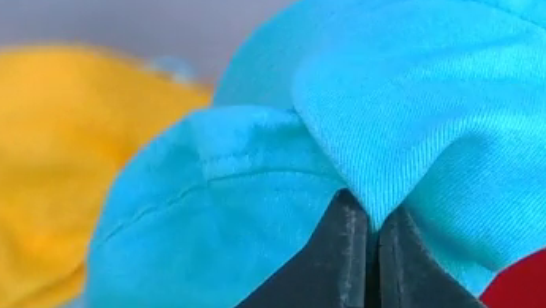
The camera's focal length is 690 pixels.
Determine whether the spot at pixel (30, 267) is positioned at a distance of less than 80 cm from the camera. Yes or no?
Yes
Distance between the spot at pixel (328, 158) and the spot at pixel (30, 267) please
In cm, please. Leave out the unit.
42.2
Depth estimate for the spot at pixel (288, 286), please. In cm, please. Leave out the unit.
9.4
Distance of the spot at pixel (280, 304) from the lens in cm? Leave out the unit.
8.8
